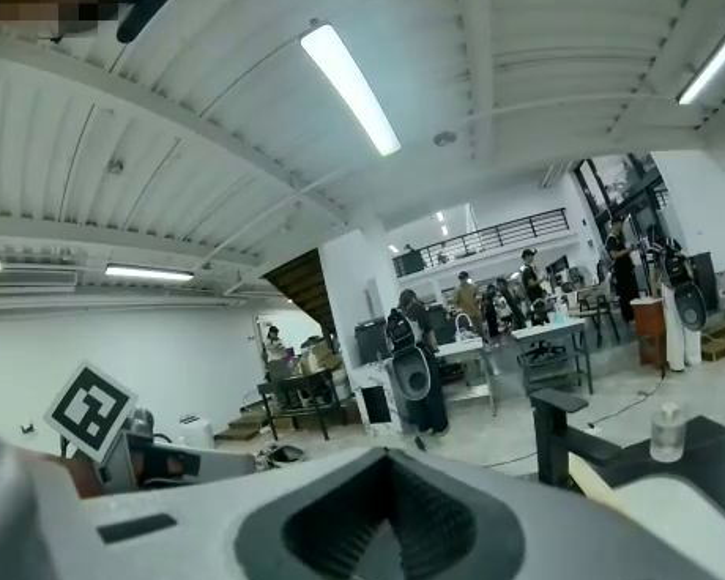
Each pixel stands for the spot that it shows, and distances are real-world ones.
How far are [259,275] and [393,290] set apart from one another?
2.408 meters

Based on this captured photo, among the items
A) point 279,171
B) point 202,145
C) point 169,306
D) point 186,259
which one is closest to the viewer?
point 202,145

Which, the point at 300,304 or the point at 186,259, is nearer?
the point at 186,259

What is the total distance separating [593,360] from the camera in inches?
74.08

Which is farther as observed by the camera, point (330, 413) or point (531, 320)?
point (330, 413)

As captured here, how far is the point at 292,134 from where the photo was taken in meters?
1.897

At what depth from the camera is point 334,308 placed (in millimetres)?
3420

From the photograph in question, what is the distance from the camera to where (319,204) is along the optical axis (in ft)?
8.977

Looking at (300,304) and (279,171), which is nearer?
(279,171)

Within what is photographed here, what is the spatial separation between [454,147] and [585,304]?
2716mm

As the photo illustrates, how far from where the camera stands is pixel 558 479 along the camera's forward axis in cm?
22.5

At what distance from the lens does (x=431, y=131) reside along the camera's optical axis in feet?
6.934

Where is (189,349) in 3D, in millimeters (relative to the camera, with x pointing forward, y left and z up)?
(3822, 3178, -951)

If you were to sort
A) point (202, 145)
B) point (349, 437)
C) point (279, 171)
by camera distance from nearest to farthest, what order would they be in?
point (202, 145)
point (279, 171)
point (349, 437)

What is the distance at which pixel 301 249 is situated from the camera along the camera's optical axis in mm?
3590

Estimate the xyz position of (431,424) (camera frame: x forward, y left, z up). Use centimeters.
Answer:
(203.6, -66.7, -132.5)

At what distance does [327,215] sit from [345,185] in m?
0.433

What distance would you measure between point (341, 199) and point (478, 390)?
282.7 centimetres

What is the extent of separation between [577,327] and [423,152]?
7.779ft

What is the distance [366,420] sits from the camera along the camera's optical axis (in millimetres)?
2379

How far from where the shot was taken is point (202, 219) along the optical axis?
2.562 m

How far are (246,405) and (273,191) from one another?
161.80 inches

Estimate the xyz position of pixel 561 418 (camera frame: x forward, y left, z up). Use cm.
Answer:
(25.0, -30.1, -18.4)
